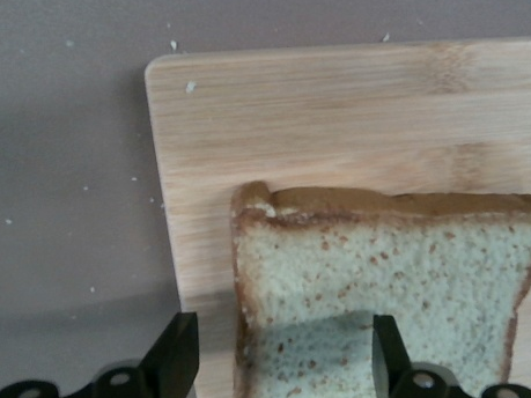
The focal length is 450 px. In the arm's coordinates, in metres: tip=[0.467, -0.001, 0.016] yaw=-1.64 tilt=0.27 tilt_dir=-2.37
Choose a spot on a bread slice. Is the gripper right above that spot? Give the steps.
Bread slice: pixel (329, 258)
Spot straight below the gripper: (288, 336)
Gap right in the image ≈ 0.013 m
Gap up in the image ≈ 0.036 m
Image right, in the arm's axes = (cos(yaw), sin(yaw)) = (cos(-1.64), sin(-1.64)) = (-0.069, -0.998)
Image up, in the arm's axes = (-sin(yaw), cos(yaw)) = (0.998, -0.069)
Move = gap right · image right + gap up · image up = 0.013 · (-0.069, -0.998) + 0.036 · (0.998, -0.069) = (0.035, -0.015) m
New position = tip + move = (0.467, -0.001) + (0.035, -0.015) = (0.502, -0.016) m
Distance to move = √(0.035² + (-0.015)²) = 0.038 m
Lined up (within 0.02 m)? 0.038 ≥ 0.02, so no
